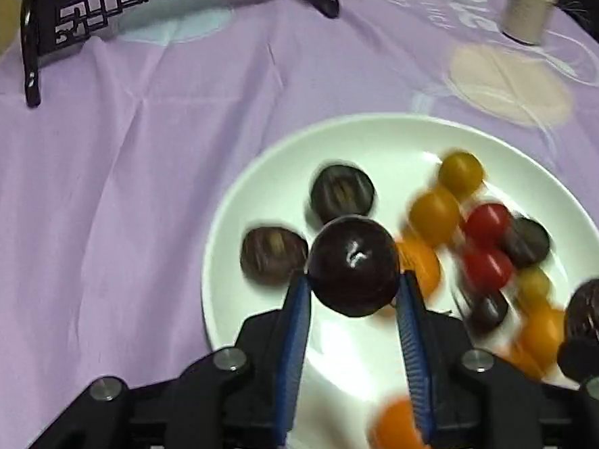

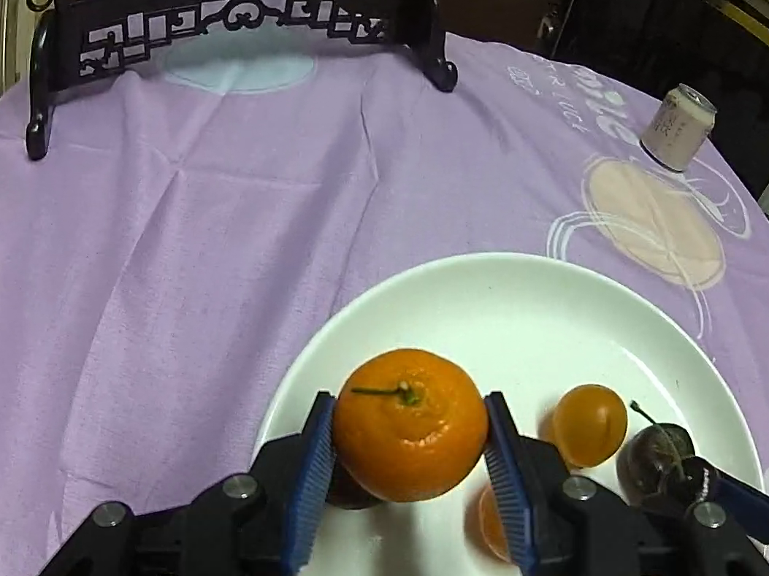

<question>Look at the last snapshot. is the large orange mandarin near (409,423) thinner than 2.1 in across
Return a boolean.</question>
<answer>True</answer>
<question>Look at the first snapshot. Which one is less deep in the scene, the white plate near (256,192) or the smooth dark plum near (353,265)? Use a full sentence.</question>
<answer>Checking the white plate near (256,192) against the smooth dark plum near (353,265), the one with less depth is the smooth dark plum.</answer>
